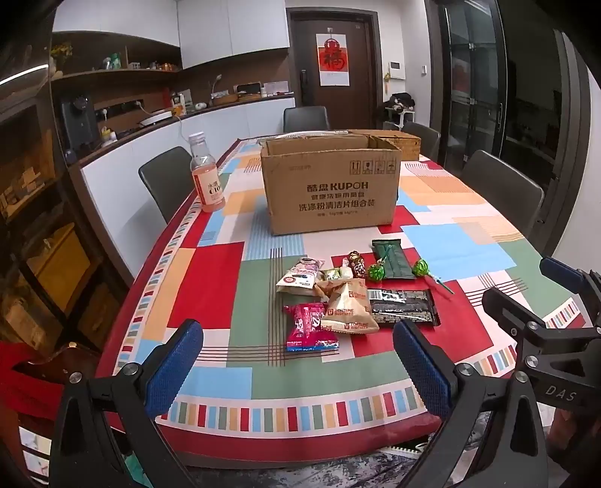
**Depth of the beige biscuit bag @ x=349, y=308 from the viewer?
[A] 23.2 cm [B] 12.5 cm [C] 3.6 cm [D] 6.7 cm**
A

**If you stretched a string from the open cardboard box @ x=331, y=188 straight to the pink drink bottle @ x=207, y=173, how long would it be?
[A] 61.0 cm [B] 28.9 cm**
B

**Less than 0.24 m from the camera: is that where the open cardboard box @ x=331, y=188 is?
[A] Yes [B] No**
B

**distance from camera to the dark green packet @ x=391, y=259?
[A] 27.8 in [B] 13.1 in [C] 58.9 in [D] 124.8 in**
B

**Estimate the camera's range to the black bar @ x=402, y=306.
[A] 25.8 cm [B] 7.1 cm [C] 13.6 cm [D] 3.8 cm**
A

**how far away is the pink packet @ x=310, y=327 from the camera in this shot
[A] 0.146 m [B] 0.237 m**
B

